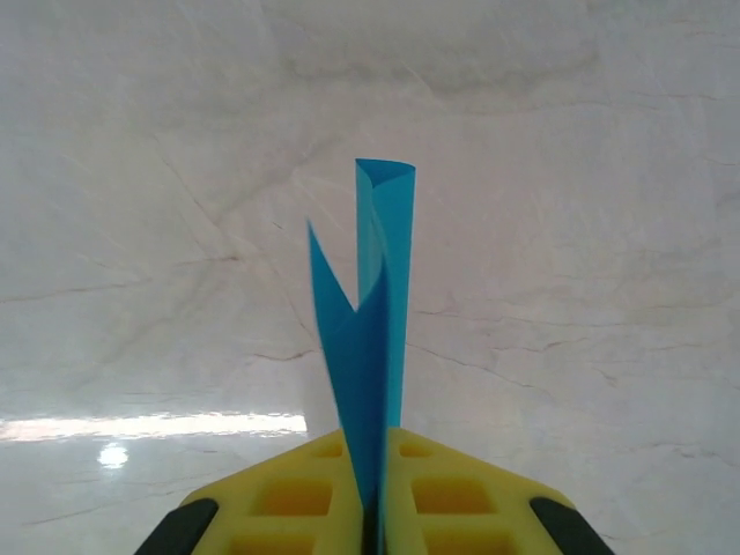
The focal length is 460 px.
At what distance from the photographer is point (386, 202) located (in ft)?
0.69

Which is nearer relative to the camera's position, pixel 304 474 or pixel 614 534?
pixel 304 474

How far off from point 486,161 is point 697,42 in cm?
13.7

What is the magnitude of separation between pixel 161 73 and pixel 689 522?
1.356ft

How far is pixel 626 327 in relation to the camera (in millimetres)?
263

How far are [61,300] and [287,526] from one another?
0.17 metres

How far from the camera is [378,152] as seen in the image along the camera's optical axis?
208 mm

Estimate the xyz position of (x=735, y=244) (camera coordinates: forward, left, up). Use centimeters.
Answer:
(27.3, -22.5, 2.1)

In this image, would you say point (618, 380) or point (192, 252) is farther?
point (618, 380)

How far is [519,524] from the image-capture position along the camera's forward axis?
0.06 m

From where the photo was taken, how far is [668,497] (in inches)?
11.78

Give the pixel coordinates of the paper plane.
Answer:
(376, 335)

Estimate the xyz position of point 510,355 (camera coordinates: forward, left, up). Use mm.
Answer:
(246, -79, -41)

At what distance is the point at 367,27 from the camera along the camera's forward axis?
0.644 feet

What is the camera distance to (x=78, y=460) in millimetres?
199

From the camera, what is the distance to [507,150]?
0.22 meters

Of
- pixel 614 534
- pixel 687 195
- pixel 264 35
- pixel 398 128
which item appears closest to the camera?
pixel 264 35

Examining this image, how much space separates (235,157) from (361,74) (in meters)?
0.07
